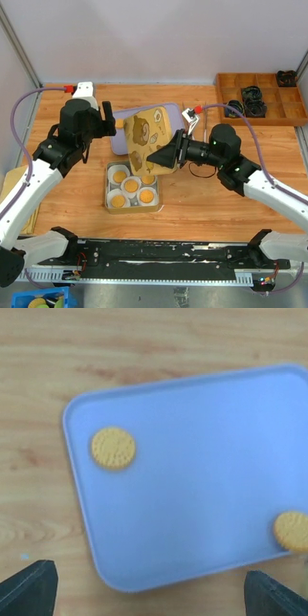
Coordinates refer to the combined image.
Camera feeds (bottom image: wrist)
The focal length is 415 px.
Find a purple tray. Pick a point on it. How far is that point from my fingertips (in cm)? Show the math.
Where the fingertips would meet: at (148, 576), depth: about 14.9 cm
Purple tray: at (216, 472), depth: about 45.4 cm
Forward = object depth - fingertip depth = 45.4 - 14.9 = 30.5 cm
Right of the fingertips: about 7.3 cm
Down from the fingertips: about -7.5 cm
Straight-line distance = sqrt(forward^2 + right^2 + down^2) = sqrt(30.5^2 + 7.3^2 + (-7.5)^2) = 32.2 cm
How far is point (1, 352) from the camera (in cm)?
46.2
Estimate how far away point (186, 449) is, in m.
0.456
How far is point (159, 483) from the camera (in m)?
0.441
